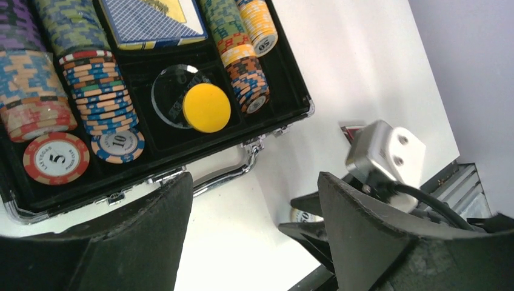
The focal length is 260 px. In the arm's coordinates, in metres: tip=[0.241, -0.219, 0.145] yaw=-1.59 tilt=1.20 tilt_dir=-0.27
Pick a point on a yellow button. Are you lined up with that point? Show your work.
Yellow button: pixel (206, 107)
Going straight down, the gripper lands at: (184, 192)
Error right in the picture ≈ 0.007 m
Error up in the picture ≈ 0.082 m
Picture right, in the arm's axes = (cos(yaw), sin(yaw)) = (cos(-1.59), sin(-1.59)) = (-0.019, -1.000)
Picture up, in the arm's axes = (-sin(yaw), cos(yaw)) = (1.000, -0.019)
Move = error right × picture right + error up × picture up = 0.007 × (-0.019, -1.000) + 0.082 × (1.000, -0.019) = (0.082, -0.009) m
Target = tip + move = (0.241, -0.219) + (0.082, -0.009) = (0.323, -0.228) m
Distance to move = √(0.082² + (-0.009)²) = 0.082 m
Lined up (within 0.02 m)? 0.082 ≥ 0.02, so no
